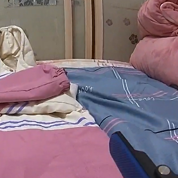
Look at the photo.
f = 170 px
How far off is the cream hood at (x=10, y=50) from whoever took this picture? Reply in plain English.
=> The estimated depth of the cream hood at (x=10, y=50) from the camera is 27.3 inches.
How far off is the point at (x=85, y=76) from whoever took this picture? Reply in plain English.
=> The estimated depth of the point at (x=85, y=76) from the camera is 30.6 inches.
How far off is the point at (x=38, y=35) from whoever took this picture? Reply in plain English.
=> The estimated depth of the point at (x=38, y=35) from the camera is 44.2 inches.
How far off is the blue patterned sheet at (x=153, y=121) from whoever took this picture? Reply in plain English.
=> The estimated depth of the blue patterned sheet at (x=153, y=121) from the camera is 16.3 inches.
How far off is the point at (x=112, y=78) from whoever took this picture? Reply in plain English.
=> The estimated depth of the point at (x=112, y=78) from the camera is 31.1 inches.
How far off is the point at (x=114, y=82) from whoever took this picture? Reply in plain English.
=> The estimated depth of the point at (x=114, y=82) from the camera is 28.6 inches.
